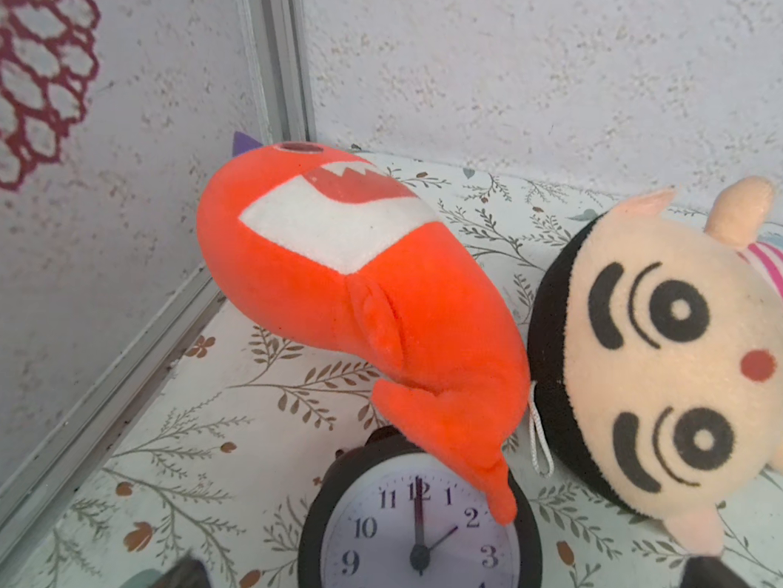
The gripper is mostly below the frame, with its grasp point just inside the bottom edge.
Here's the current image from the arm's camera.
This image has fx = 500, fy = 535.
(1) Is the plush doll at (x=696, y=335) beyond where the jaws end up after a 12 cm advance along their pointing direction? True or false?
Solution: False
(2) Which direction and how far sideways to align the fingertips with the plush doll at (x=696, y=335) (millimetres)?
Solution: 79 mm to the right
